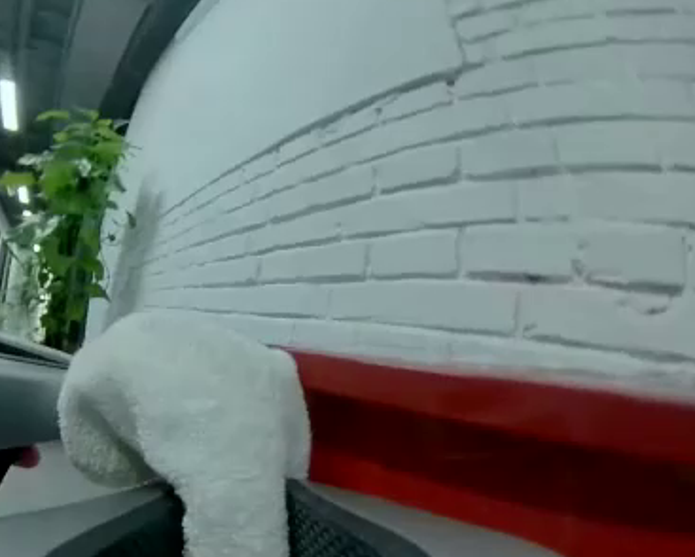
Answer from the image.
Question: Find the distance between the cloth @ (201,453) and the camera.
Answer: It's roughly 0.07 m from the lens.

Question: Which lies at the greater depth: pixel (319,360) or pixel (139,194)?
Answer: That's pixel (139,194).

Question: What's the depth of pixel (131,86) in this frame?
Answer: The camera is 2.35 m from pixel (131,86).

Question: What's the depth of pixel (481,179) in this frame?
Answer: It's about 0.37 m away.

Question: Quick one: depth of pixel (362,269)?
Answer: I'd say 0.43 m.

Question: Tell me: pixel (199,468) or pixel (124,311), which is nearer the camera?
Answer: Pretty sure it's pixel (199,468).

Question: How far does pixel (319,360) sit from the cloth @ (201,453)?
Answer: It's about 0.07 m.

